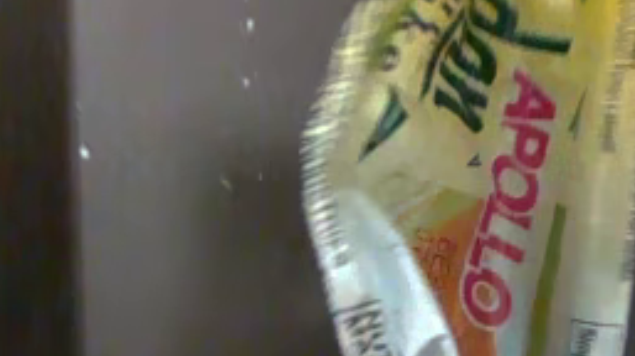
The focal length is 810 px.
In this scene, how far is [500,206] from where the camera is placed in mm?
95

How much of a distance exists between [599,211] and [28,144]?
0.245 feet

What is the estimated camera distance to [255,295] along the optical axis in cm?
11.2

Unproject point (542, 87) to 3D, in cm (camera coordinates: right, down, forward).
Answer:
(2.7, -1.1, 9.4)

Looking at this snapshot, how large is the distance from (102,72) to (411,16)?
0.146 feet

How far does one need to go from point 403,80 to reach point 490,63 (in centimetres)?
1.1

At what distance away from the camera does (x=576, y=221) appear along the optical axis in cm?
9.2

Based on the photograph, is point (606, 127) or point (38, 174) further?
point (38, 174)

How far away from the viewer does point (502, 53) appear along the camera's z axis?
0.313 ft

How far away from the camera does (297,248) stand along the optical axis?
111 mm

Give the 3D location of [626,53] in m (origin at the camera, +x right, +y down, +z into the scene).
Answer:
(0.036, -0.014, 0.089)

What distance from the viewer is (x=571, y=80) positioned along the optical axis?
92 mm

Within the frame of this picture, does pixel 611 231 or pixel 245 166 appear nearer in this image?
pixel 611 231

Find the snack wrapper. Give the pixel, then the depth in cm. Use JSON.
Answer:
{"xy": [520, 129], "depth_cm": 9.4}

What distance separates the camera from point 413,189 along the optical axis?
96 mm

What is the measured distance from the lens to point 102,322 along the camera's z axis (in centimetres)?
11.4

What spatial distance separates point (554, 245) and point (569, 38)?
25 mm
